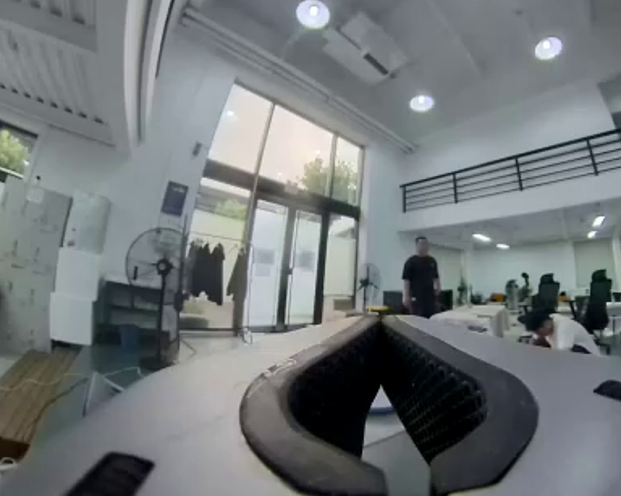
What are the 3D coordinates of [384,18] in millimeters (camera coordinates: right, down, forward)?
(1154, -4323, 3231)

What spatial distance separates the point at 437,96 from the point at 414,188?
99.76 inches

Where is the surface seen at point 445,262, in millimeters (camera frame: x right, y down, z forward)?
(4227, 601, 7083)

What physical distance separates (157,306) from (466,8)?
6.851 meters

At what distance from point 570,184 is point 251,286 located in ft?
19.537

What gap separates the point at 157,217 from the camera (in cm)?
327.7

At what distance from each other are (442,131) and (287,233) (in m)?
4.779

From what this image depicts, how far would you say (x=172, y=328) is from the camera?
327.1cm

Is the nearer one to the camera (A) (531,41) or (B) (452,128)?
(A) (531,41)

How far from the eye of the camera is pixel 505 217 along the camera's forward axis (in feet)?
12.413

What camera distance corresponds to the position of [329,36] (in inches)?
129.91

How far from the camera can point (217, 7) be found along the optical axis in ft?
10.797

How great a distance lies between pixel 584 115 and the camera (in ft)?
7.540

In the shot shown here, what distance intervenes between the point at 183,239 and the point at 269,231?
59.56 inches

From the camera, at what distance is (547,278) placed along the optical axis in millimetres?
2897

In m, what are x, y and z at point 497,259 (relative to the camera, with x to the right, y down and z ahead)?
(5.548, 0.577, 6.107)

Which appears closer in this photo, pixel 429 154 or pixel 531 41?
pixel 531 41

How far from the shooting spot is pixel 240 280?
4.086m

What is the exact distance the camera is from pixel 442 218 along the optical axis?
499.9cm

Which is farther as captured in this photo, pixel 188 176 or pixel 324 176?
pixel 324 176

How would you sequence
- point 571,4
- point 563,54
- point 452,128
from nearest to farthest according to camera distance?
point 571,4
point 563,54
point 452,128

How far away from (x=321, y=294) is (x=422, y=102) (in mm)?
4558

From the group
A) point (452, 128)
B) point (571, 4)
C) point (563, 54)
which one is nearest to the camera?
point (571, 4)
